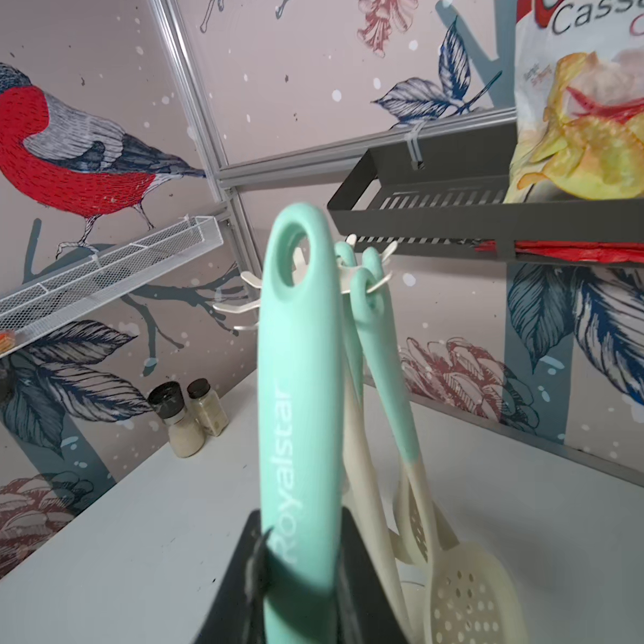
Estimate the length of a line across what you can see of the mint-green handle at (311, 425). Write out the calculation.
Real size ≈ 1.9 cm
Edges: (259, 425), (342, 425)
Size in pixels = 342 - 259 = 83 px
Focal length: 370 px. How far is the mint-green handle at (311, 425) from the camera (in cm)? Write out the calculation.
Distance from the camera = focal length × real size / size in pixels = 370 × 1.9 / 83 = 8.5 cm
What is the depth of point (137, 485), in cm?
67.5
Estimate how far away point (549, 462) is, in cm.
50.3
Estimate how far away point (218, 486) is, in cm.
62.4
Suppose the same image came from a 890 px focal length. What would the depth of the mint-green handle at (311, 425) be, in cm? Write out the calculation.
Distance from the camera = focal length × real size / size in pixels = 890 × 1.9 / 83 = 20.4 cm
